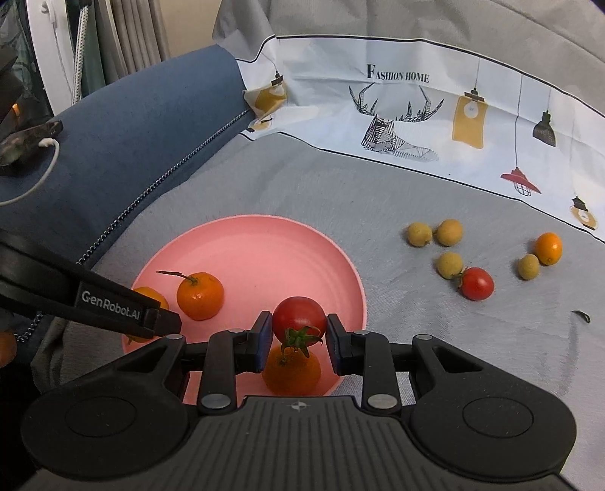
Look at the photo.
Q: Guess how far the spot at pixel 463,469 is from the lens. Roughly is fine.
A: Approx. 3 centimetres.
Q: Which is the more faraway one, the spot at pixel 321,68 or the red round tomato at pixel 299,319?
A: The spot at pixel 321,68.
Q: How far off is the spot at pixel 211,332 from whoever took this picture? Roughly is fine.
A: Approx. 21 centimetres.
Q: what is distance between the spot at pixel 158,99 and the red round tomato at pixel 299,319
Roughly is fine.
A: Approx. 34 centimetres.
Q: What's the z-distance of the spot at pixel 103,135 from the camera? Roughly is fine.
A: Approx. 23 centimetres.
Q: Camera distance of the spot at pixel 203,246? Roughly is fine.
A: Approx. 27 centimetres.
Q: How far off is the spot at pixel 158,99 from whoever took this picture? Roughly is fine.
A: Approx. 30 centimetres.
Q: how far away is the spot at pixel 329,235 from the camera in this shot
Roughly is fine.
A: Approx. 29 centimetres.
